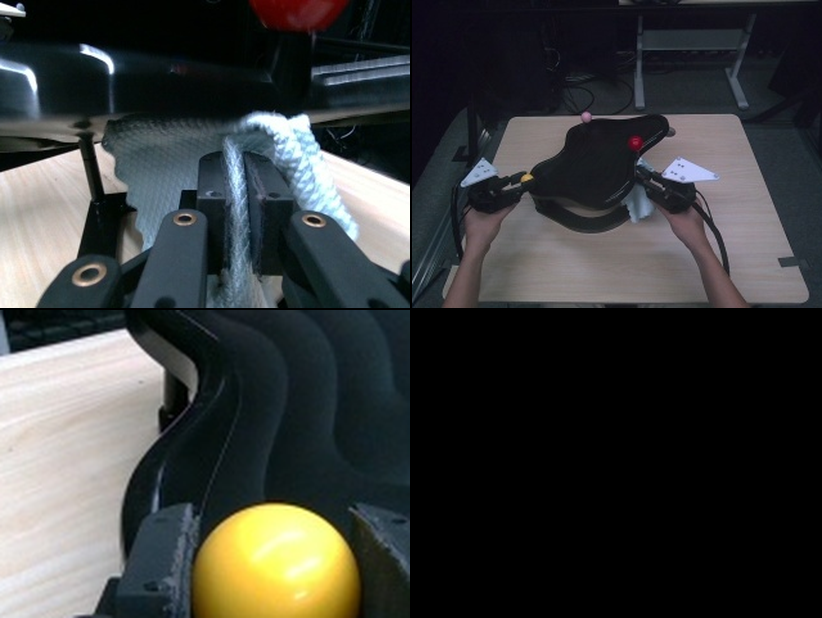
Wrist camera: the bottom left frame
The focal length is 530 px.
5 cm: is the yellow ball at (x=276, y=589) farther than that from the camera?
yep
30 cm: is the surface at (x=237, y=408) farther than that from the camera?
nope
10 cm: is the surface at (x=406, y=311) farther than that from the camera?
yep
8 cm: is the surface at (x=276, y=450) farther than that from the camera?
yep
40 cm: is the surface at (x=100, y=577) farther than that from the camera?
nope
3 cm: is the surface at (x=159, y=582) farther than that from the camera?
yep
